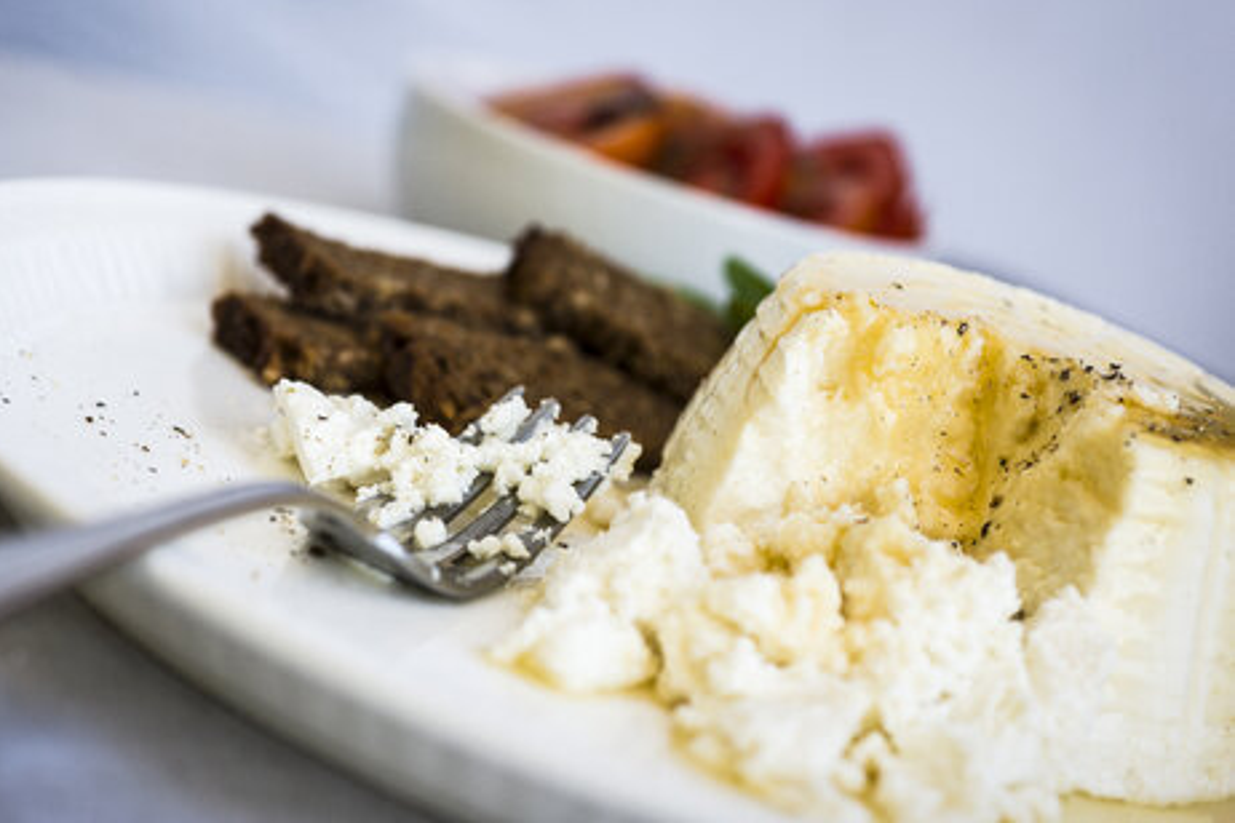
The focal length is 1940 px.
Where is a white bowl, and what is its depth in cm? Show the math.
Position in the image: (573, 185)
Opposite edges: (402, 126), (904, 249)
Size in pixels = √((904 − 402)² + (249 − 126)²) = 517 px
Physical size ≈ 13.1 cm
Depth = focal length × physical size ÷ size in pixels = 1940 × 13.1 ÷ 517 = 49.2 cm
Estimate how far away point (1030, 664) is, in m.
0.283
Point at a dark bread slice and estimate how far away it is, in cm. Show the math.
Position in the image: (511, 362)
Opposite edges: (383, 346), (677, 415)
Size in pixels = √((677 − 383)² + (415 − 346)²) = 302 px
Physical size ≈ 5.7 cm
Depth = focal length × physical size ÷ size in pixels = 1940 × 5.7 ÷ 302 = 36.6 cm
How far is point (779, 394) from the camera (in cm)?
31.6
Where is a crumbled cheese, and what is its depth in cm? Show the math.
Position in the image: (431, 455)
Opposite edges: (271, 436), (626, 471)
Size in pixels = √((626 − 271)² + (471 − 436)²) = 357 px
Physical size ≈ 5.8 cm
Depth = focal length × physical size ÷ size in pixels = 1940 × 5.8 ÷ 357 = 31.5 cm
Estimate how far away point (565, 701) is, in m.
0.267
